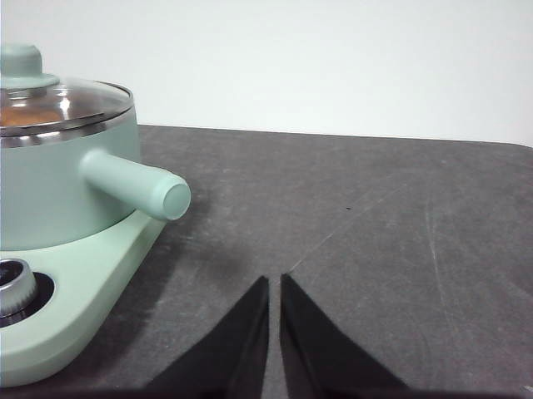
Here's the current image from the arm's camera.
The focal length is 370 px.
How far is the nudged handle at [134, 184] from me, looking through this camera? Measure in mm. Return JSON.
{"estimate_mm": 243}
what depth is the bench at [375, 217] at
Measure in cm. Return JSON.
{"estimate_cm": 44.4}
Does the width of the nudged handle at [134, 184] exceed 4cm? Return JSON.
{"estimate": false}
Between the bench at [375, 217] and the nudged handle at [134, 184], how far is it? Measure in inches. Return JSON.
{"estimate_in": 11.5}
